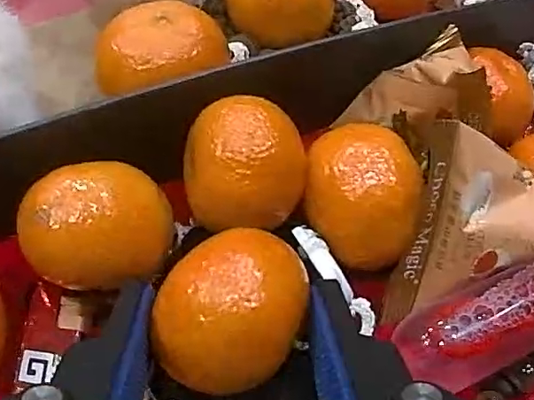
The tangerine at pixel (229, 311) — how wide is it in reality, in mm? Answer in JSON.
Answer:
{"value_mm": 30}
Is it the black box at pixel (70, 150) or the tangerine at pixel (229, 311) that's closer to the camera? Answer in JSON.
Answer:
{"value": "tangerine"}
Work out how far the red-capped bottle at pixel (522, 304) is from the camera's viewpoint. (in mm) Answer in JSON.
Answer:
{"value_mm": 123}
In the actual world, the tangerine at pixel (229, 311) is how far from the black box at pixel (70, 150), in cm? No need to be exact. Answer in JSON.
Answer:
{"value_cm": 6}
